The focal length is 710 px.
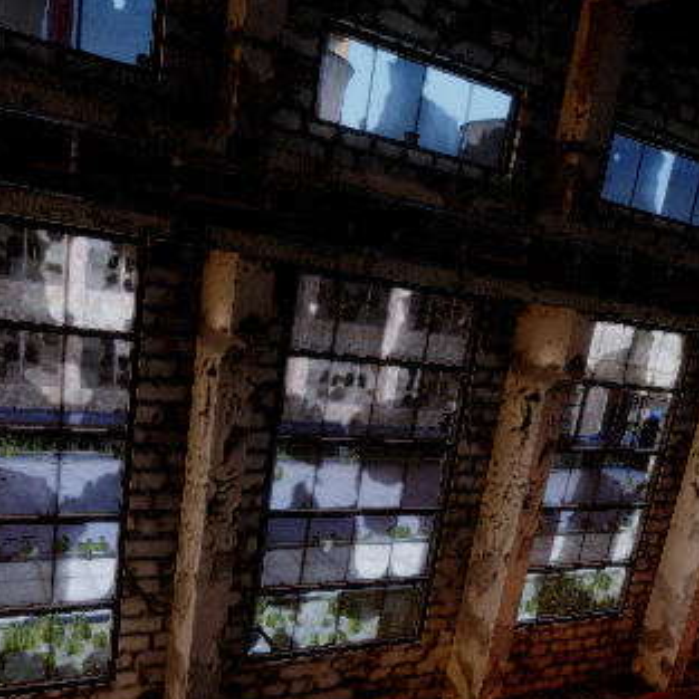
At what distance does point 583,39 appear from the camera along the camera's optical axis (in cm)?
979

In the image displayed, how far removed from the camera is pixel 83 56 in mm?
7273

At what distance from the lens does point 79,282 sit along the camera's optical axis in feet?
84.2

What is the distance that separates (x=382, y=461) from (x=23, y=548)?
1704 cm

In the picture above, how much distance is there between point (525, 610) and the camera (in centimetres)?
1617

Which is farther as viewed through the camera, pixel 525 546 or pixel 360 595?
pixel 360 595

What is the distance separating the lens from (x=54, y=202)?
628 cm

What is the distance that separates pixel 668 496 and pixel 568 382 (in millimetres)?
4601

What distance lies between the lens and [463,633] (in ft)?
33.8

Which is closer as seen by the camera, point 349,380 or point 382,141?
point 382,141

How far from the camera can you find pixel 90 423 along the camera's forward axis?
2439cm

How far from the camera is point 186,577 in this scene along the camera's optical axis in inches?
307

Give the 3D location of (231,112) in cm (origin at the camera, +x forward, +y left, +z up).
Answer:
(751, 116, 220)

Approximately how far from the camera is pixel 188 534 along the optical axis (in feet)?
25.7

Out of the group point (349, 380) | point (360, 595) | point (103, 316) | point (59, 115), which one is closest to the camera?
point (59, 115)

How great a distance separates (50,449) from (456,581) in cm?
1838

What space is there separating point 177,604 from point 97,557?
874cm

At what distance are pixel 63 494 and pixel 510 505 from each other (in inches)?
575

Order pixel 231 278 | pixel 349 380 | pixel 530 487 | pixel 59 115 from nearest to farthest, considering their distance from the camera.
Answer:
pixel 59 115
pixel 231 278
pixel 530 487
pixel 349 380

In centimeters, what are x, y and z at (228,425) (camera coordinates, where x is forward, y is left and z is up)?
(744, 126, -85)

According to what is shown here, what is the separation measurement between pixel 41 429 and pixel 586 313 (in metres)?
6.64

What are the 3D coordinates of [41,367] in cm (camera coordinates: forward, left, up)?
(3391, 1449, -114)

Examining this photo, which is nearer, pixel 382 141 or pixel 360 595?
pixel 382 141
